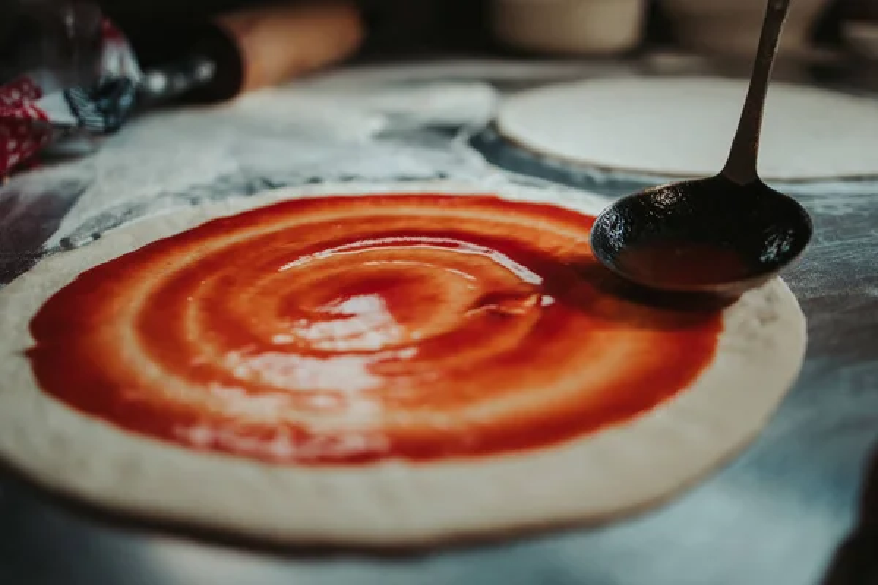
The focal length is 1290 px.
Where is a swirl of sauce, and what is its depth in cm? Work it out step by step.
Pixel: (368, 335)
Edge pixels: (34, 335), (719, 329)
Span in pixels = √((719 - 34)² + (335 - 329)²) = 685 px
True span ≈ 26.0 cm
Distance = focal length × true span / span in pixels = 1290 × 26.0 / 685 = 49.0 cm
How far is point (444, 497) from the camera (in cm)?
41.1
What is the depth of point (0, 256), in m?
0.59
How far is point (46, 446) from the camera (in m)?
0.43
